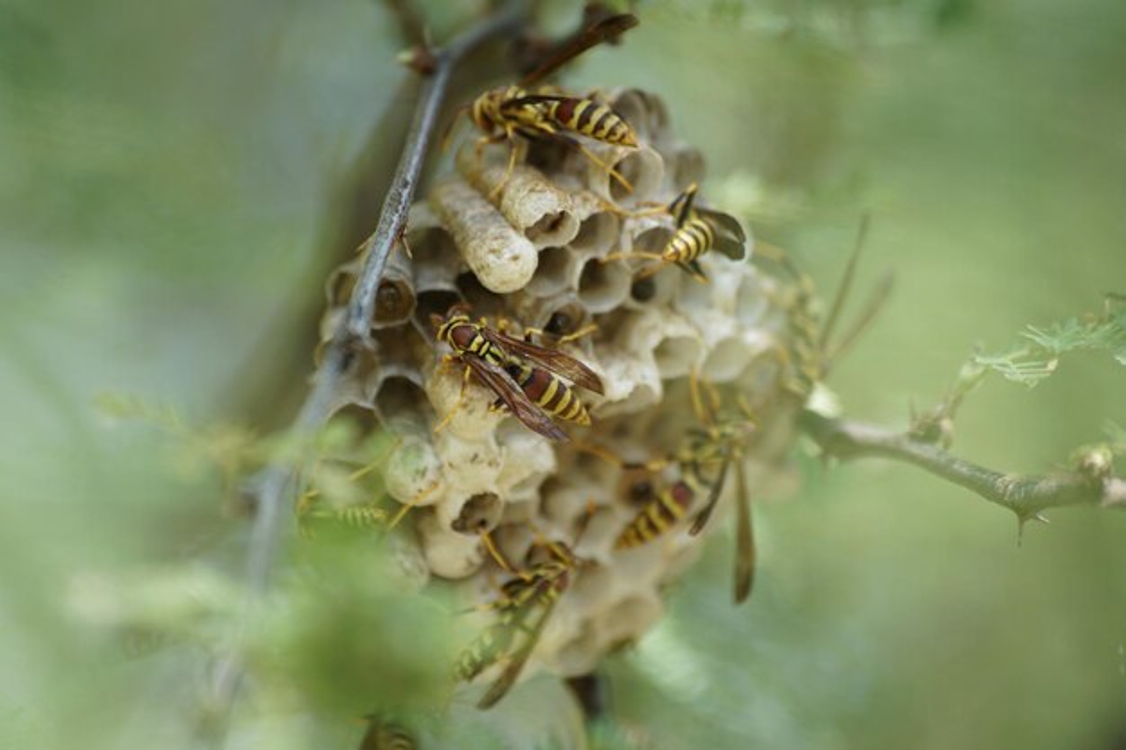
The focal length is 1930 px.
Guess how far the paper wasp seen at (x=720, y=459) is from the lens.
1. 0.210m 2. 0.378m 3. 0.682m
1. 0.210m
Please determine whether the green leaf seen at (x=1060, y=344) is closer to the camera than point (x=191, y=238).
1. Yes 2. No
1. Yes
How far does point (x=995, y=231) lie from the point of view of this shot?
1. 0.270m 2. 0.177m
1. 0.270m
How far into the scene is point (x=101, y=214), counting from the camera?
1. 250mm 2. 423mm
1. 250mm
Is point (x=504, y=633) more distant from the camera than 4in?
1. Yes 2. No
1. Yes
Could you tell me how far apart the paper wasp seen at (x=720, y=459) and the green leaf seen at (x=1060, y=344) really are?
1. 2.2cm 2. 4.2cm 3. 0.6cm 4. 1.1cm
2. 4.2cm
